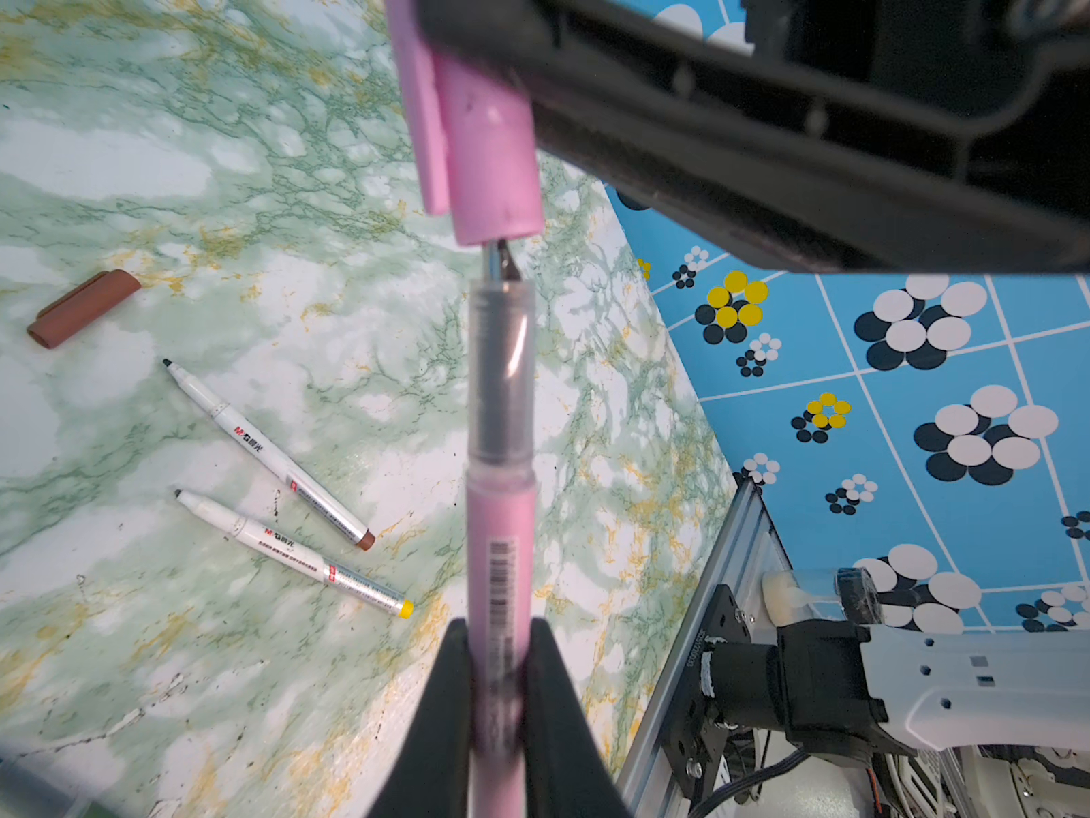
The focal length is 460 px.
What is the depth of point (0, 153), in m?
0.20
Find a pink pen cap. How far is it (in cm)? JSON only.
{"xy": [469, 117], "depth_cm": 5.8}
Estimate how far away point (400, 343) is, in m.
0.31
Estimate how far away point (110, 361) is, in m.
0.20
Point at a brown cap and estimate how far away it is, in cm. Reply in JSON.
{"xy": [101, 294], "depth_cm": 19.9}
